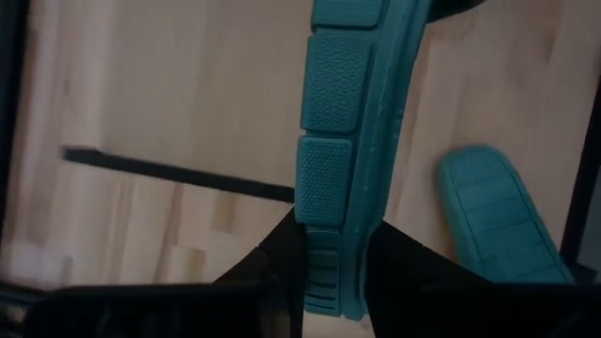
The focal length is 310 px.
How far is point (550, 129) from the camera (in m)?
0.37
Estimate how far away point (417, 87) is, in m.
0.38
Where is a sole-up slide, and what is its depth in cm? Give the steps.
Location: (503, 243)
Edges: (456, 246), (533, 206)
Span in pixels = √((533 - 456)² + (246 - 206)²) = 87 px
Physical span ≈ 9.4 cm
Distance from the camera = focal length × physical span / span in pixels = 310 × 9.4 / 87 = 33.5 cm
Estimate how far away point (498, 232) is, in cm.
32.6
